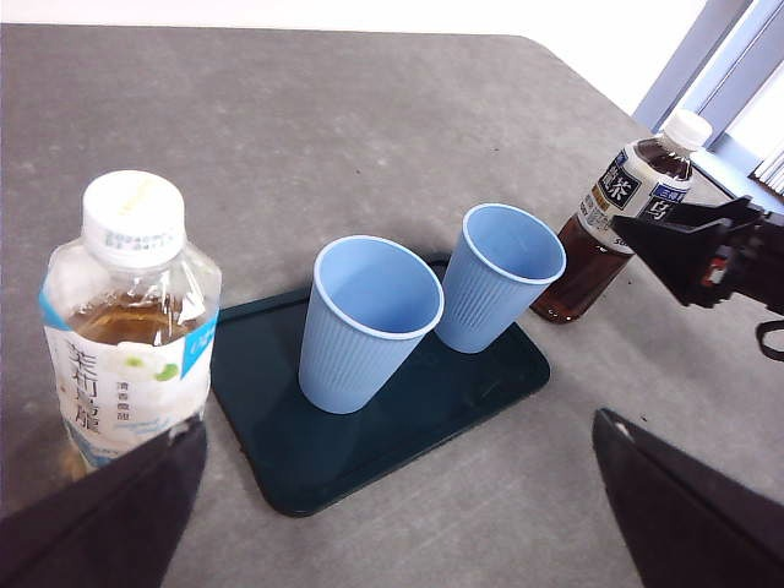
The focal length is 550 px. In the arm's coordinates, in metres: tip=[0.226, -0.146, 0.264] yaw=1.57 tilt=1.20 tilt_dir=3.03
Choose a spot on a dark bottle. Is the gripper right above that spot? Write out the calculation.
Dark bottle: pixel (600, 234)
Going straight down, the gripper lands: below the image
Gap right in the image ≈ 0.209 m
Gap up in the image ≈ 0.311 m
Image right, in the arm's axes = (cos(yaw), sin(yaw)) = (cos(1.57), sin(1.57)) = (0.001, 1.000)
Image up, in the arm's axes = (-sin(yaw), cos(yaw)) = (-1.000, 0.001)
Move = gap right · image right + gap up · image up = 0.209 · (0.001, 1.000) + 0.311 · (-1.000, 0.001) = (-0.311, 0.209) m
Goal = tip + move = (0.226, -0.146) + (-0.311, 0.209) = (-0.085, 0.063) m
Distance to move = √((-0.311)² + 0.209²) = 0.375 m
Lined up (within 0.02 m)? 0.375 ≥ 0.02, so no
